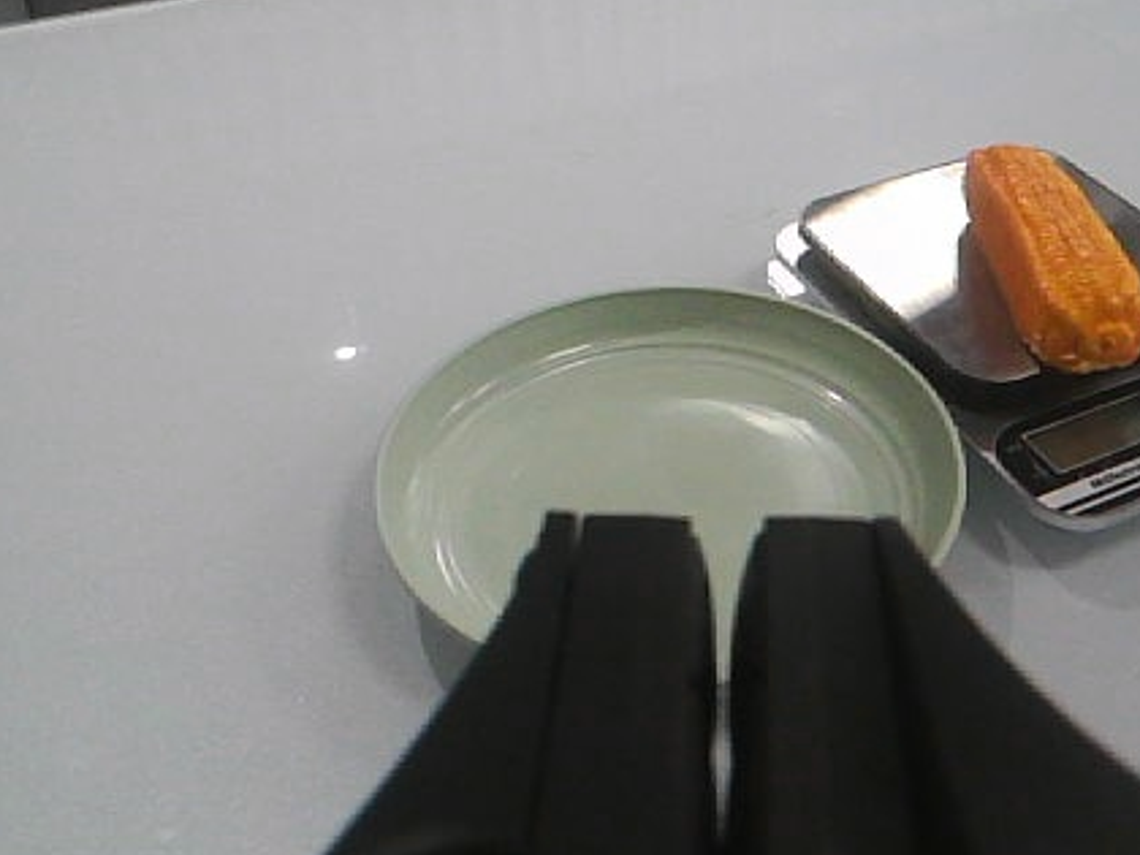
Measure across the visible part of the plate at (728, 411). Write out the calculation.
Physical size ≈ 19.8 cm
Edge pixels: (386, 437), (959, 512)
Size in the image = sqrt((959 - 386)^2 + (512 - 437)^2) = 578 px
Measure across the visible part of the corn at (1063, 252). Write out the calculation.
Physical size ≈ 4.5 cm
Edge pixels: (996, 283), (1109, 231)
Size in the image = sqrt((1109 - 996)^2 + (283 - 231)^2) = 124 px
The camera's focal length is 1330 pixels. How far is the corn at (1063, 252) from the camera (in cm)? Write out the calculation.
Distance = focal length * physical size / size in the image = 1330 * 4.5 / 124 = 48.3 cm
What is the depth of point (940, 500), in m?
0.443
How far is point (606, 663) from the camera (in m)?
0.092
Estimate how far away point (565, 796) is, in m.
0.079
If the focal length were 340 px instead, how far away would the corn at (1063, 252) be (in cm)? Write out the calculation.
Distance = focal length * physical size / size in the image = 340 * 4.5 / 124 = 12.3 cm
